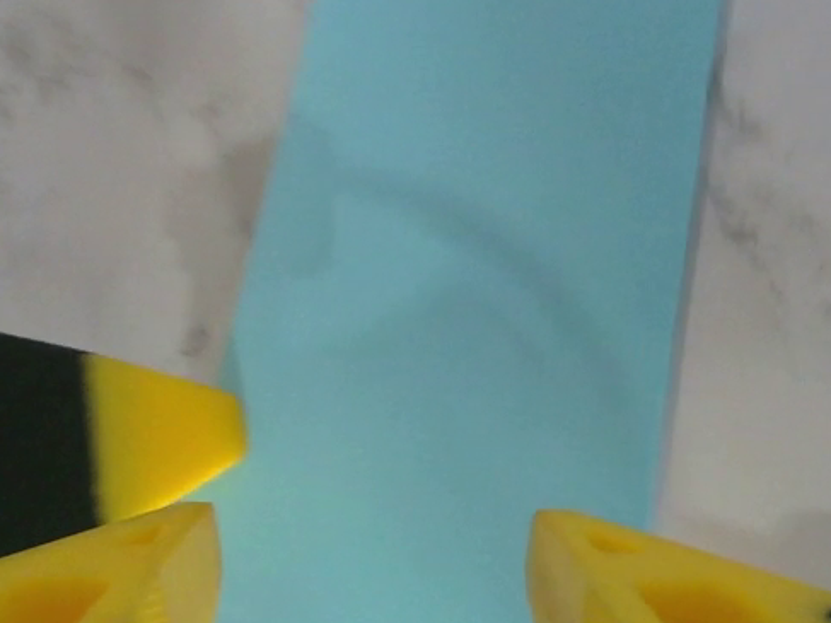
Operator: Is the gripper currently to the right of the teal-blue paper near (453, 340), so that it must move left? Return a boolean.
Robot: False
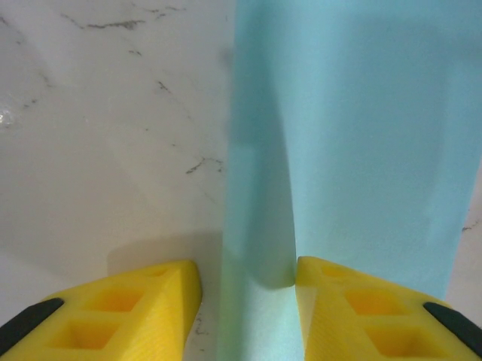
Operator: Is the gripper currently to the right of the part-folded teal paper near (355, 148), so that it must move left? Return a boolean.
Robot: False
